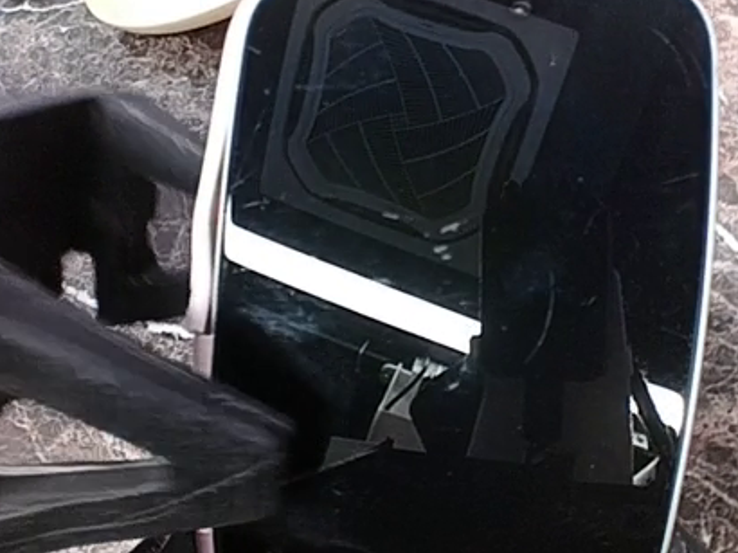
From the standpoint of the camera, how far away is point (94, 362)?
7.3 cm

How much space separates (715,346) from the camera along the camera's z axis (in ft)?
0.750

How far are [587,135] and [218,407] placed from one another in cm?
6.5

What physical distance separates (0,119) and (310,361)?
0.083m

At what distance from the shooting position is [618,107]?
0.273ft

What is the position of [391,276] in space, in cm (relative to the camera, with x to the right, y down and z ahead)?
(0.3, 0.0, 9.0)

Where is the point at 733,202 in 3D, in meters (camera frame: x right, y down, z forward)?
(0.170, -0.033, 0.252)

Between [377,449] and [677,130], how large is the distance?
0.066 m

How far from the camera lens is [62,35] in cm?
41.7

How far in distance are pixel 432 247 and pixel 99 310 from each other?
0.375 ft

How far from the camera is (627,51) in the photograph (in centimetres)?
8.2

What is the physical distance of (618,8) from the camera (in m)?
0.082

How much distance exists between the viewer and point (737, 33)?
29.1 centimetres

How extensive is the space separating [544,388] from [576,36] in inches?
2.09

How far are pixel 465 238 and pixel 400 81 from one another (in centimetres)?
2.5

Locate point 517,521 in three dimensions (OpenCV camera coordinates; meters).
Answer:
(0.023, 0.039, 0.090)

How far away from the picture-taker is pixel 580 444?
3.49 inches

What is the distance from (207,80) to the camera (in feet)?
1.160
